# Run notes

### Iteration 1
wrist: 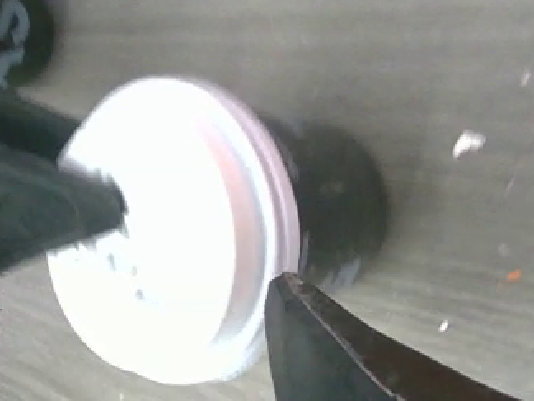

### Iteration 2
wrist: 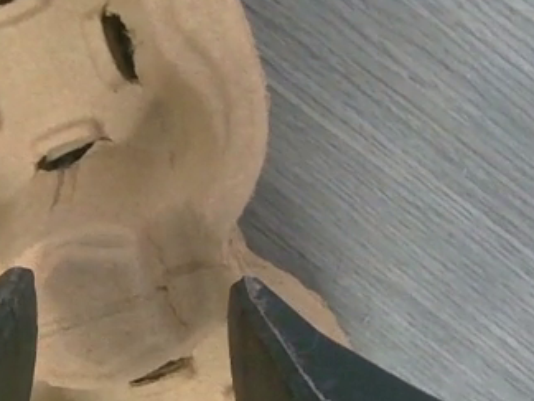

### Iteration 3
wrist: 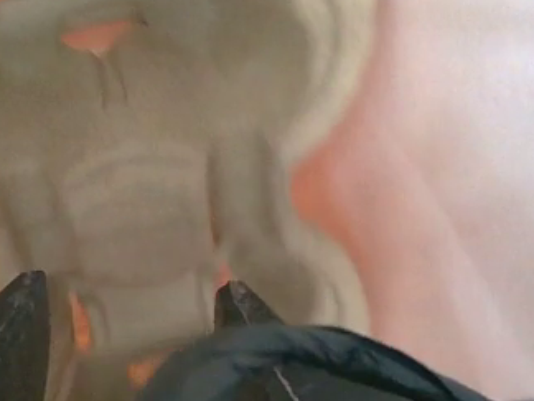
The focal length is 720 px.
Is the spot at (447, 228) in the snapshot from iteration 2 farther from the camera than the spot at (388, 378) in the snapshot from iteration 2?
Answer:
Yes.
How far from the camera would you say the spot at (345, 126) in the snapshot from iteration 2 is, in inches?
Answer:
It's 9.0 inches away.
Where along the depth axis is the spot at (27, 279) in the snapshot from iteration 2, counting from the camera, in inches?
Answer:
About 5.2 inches.
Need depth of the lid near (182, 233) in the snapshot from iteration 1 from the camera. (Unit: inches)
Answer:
Somewhere near 7.6 inches.
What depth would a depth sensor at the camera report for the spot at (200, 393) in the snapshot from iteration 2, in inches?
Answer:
Around 7.9 inches.
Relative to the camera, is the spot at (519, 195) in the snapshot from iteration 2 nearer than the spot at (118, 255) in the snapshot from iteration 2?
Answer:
No.
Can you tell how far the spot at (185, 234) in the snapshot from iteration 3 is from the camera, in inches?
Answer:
It's roughly 5.5 inches from the lens.
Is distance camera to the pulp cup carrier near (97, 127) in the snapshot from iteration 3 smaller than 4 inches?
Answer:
No.
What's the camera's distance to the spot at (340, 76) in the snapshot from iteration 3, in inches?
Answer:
Approximately 5.3 inches.
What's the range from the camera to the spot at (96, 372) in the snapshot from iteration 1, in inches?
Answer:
That's 14.2 inches.
